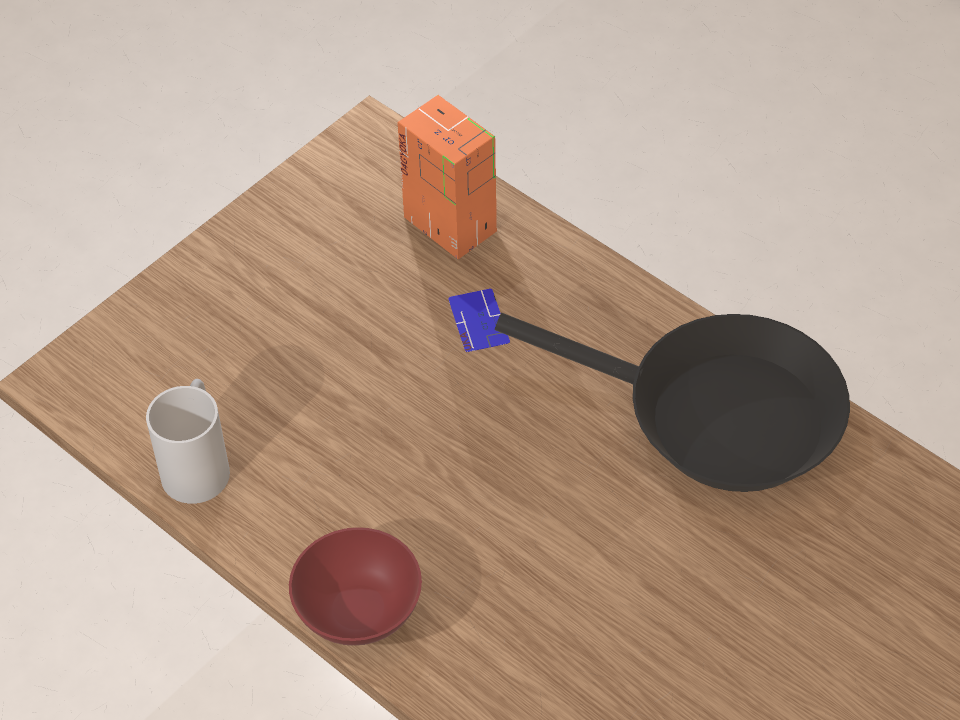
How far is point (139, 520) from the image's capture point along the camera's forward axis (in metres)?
3.147

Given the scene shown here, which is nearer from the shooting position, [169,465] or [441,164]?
[169,465]

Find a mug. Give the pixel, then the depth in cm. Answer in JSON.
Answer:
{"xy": [191, 459], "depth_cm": 217.6}

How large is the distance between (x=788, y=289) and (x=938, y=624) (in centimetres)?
134.3

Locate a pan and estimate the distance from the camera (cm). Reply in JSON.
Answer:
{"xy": [725, 397], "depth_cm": 231.1}

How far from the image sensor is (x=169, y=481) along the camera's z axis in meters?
2.217

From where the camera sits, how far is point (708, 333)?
2.337 metres

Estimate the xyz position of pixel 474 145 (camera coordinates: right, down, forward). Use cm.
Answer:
(-0.6, -24.6, 234.0)

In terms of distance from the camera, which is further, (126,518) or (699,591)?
(126,518)

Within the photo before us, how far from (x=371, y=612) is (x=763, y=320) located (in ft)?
1.861

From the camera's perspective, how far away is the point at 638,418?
2244 mm

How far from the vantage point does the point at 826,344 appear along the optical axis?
3337 millimetres

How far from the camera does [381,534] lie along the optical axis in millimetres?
2149

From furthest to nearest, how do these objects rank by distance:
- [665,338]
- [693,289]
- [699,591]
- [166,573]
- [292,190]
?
[693,289]
[166,573]
[292,190]
[665,338]
[699,591]

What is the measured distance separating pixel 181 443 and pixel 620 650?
0.508 metres

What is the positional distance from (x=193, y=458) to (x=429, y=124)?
488mm

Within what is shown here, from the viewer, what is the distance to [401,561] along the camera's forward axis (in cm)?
214.9

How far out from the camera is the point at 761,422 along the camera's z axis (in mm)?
2289

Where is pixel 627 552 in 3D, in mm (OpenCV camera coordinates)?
(158, 207, 2190)
